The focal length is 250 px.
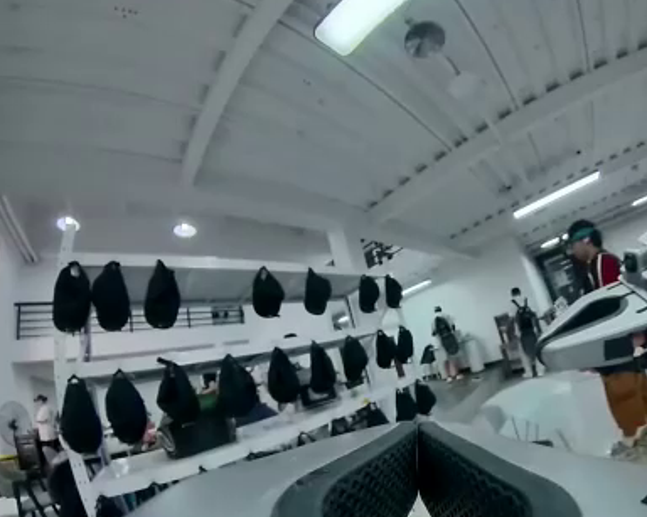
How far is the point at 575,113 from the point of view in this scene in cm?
156.1

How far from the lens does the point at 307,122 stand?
187.3 centimetres

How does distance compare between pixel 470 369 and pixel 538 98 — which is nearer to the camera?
pixel 538 98

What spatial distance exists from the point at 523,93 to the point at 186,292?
2.827 m

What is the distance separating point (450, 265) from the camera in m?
4.754

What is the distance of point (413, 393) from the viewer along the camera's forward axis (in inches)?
60.80

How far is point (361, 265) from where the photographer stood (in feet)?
8.515

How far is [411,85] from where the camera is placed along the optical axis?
1.588 meters

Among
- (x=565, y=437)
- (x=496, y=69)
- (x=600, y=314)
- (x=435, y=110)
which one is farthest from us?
(x=435, y=110)

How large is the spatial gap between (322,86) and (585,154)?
10.330 feet

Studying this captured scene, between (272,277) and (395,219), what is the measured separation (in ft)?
7.616

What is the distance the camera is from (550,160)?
88.52 inches

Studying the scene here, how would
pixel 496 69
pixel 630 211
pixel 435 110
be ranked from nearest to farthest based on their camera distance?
pixel 496 69
pixel 435 110
pixel 630 211

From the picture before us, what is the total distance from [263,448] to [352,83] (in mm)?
2118

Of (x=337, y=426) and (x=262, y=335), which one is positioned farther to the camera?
(x=262, y=335)

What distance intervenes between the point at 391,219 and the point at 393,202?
533 mm

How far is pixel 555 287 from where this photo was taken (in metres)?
3.989

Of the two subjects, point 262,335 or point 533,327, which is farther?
point 262,335

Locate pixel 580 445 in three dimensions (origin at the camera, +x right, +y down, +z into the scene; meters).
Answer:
(1.806, 1.391, 0.918)

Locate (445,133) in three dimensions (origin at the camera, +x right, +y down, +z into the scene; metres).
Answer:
(1.001, -1.155, 2.015)

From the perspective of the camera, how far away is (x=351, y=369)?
1.400 metres

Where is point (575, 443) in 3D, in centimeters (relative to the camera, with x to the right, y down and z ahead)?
(176.7, 137.5, 94.6)

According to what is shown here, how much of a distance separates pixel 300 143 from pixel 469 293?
4.148m
